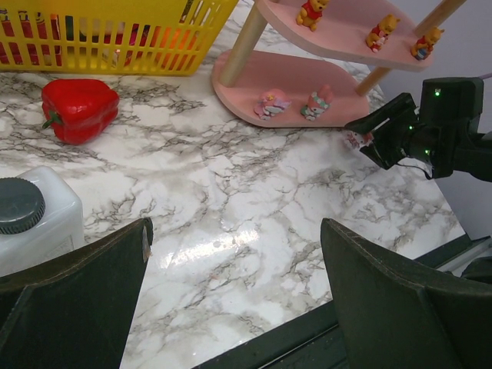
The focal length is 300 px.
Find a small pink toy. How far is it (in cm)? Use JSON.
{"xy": [274, 101], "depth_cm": 49.4}
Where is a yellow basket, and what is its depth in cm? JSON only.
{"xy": [74, 36], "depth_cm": 38.2}
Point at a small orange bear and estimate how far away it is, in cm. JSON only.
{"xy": [420, 50], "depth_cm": 52.4}
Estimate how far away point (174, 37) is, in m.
0.438
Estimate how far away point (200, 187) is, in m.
0.457
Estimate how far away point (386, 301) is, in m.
0.080
